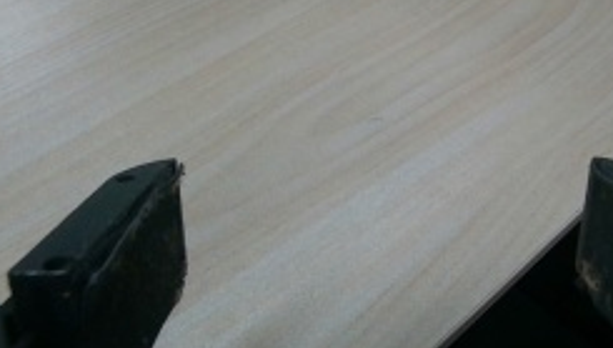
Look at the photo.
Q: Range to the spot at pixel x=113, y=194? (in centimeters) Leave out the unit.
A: 8
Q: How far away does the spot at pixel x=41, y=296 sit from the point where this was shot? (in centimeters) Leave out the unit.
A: 7
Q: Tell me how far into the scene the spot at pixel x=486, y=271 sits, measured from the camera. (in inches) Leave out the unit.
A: 5
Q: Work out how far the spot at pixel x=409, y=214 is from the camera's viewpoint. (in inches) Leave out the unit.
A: 6
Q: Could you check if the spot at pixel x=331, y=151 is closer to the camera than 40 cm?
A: Yes
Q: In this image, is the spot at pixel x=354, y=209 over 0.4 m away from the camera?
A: No
